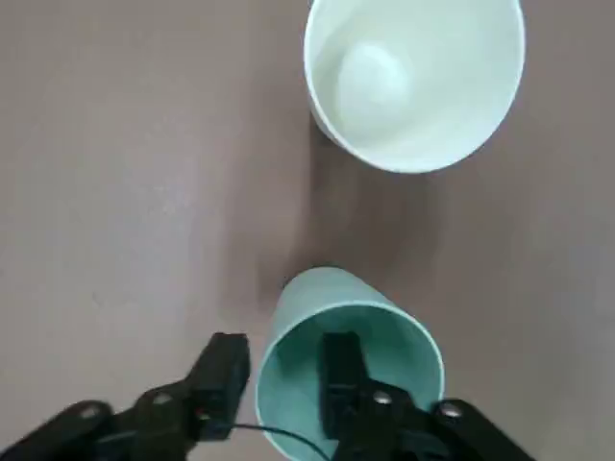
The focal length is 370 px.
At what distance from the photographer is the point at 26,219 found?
0.197 meters

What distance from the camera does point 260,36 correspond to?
19.2 centimetres

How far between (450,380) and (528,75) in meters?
0.193

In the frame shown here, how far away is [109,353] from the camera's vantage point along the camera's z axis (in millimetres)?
215

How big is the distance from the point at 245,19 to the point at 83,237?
0.476ft

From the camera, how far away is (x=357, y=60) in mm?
199

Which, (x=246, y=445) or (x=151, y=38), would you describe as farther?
(x=246, y=445)

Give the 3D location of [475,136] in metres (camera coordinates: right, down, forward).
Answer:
(0.061, -0.036, 0.137)

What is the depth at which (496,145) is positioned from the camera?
0.216 m

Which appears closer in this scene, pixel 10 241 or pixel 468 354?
pixel 10 241

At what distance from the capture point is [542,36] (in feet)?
0.681

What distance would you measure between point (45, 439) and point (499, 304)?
0.775 feet

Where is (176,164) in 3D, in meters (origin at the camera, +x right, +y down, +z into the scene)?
(-0.072, -0.038, 0.200)

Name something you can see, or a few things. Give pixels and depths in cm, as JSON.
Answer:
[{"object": "white cup", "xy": [413, 78], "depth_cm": 19.5}, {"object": "green cup", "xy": [322, 293], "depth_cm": 16.1}]

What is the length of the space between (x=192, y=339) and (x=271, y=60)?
16.3 centimetres

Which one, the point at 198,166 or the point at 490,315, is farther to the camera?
the point at 490,315

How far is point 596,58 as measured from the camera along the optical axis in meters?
0.213

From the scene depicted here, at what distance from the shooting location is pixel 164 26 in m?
0.187
